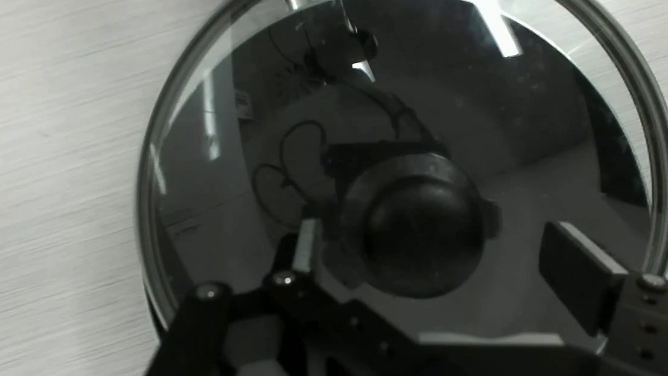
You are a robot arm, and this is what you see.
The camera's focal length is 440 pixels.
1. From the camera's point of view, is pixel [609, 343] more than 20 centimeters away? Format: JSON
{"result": false}
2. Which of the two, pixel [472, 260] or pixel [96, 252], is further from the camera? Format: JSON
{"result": "pixel [96, 252]"}
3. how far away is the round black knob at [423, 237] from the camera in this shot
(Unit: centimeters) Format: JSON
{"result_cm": 15.6}
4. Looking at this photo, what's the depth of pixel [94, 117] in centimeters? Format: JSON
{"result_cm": 32.2}
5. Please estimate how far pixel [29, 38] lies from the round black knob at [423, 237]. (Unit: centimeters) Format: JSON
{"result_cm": 32.6}
